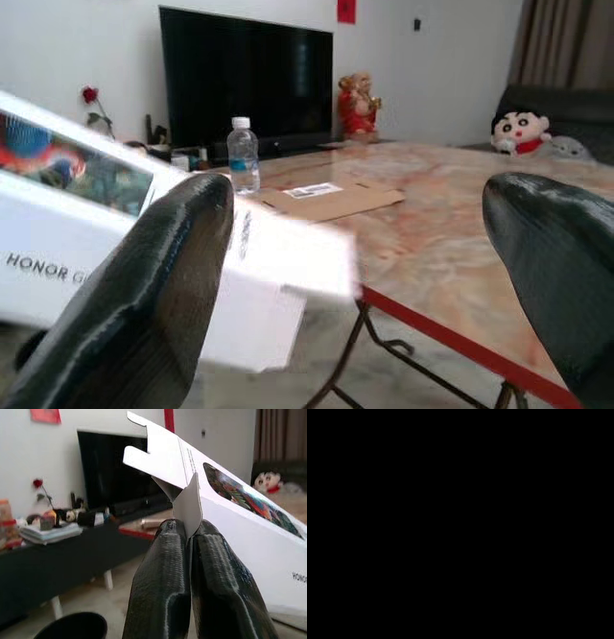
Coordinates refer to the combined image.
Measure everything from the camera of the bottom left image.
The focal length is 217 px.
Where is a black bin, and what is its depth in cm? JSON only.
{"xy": [71, 628], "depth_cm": 89.7}
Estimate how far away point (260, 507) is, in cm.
17.2
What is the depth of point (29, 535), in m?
1.073
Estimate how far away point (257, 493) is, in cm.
19.8
